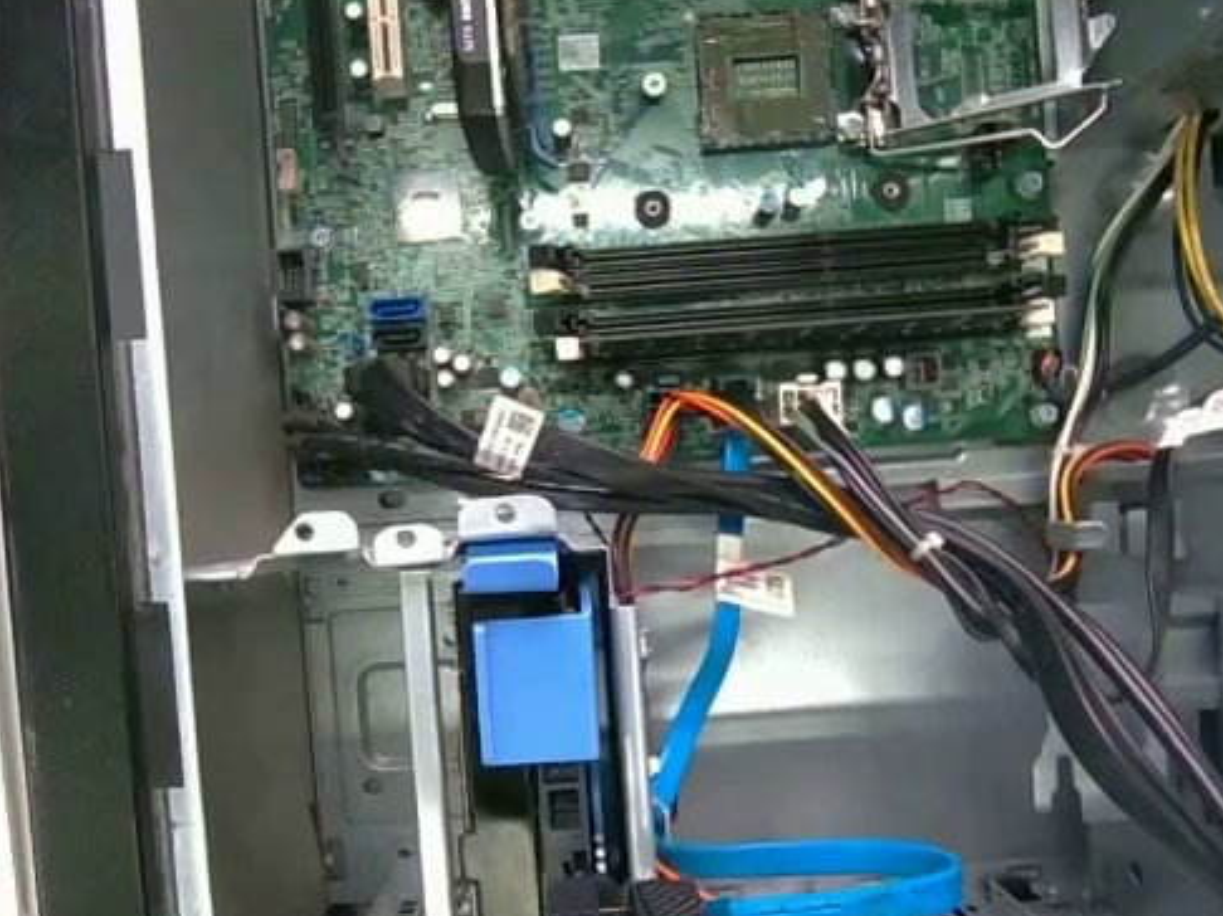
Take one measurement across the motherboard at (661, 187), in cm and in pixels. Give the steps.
Physical span ≈ 24.2 cm
Opposite edges: (273, 187), (1048, 187)
Span in the image = 1048 − 273 = 775 px
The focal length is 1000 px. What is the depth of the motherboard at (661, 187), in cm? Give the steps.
Depth = focal length × physical span ÷ span in the image = 1000 × 24.2 ÷ 775 = 31.2 cm
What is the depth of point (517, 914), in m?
0.184
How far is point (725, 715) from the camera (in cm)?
33.5
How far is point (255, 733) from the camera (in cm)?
26.8
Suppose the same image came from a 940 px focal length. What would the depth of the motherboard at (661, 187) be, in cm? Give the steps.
Depth = focal length × physical span ÷ span in the image = 940 × 24.2 ÷ 775 = 29.4 cm
